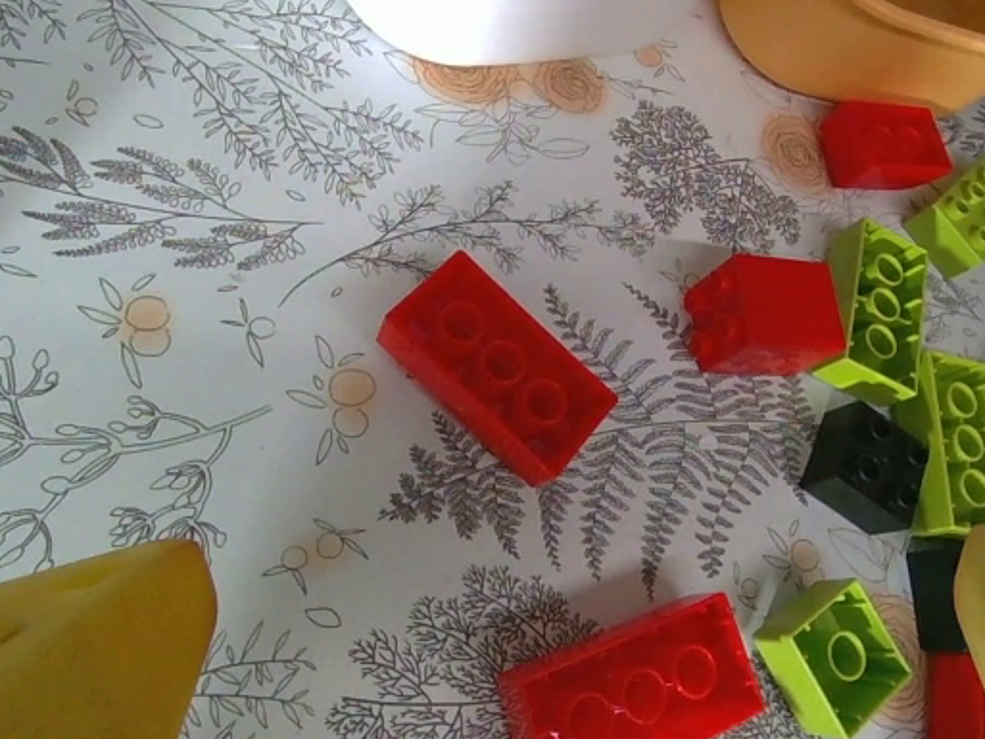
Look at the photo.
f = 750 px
> If someone who confuses left with right were asked to point at the object on the left here, which would they point at, the red oblong lego near column 505, row 377 or the lime square lego near column 834, row 659? Answer in JSON.
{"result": "the lime square lego"}
> To push the lime square lego near column 834, row 659 off the nearer of the photo's left and right edges, which side of it do I poke, left or right? Answer in JSON.
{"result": "left"}
